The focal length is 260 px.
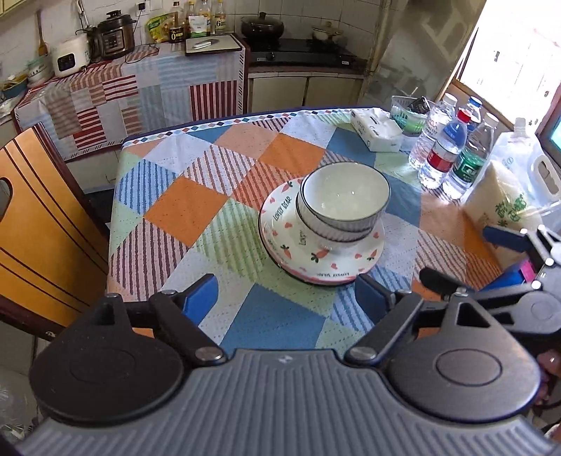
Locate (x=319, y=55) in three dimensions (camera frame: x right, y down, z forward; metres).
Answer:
(0.208, -0.926, 1.295)

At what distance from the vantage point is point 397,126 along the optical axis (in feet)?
1.958

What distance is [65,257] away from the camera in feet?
1.414

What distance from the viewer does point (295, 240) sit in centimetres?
40.2

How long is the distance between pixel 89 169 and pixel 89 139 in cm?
21.0

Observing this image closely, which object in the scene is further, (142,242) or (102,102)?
(102,102)

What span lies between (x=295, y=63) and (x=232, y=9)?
1.798 ft

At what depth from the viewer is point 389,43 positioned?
99.2 cm

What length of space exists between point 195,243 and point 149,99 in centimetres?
107.7

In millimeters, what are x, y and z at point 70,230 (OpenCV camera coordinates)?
(-503, 33, 467)

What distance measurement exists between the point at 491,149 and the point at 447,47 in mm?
646

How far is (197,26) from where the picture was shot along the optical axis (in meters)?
1.146

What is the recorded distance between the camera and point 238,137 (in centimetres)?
60.4

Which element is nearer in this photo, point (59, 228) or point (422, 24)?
point (59, 228)

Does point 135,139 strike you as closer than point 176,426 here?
No

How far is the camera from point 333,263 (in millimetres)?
384

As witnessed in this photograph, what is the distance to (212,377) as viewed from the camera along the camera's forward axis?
0.051 metres

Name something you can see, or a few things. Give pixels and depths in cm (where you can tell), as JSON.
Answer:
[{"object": "desk", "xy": [168, 210], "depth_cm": 44.7}, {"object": "water bottles", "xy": [452, 154]}]
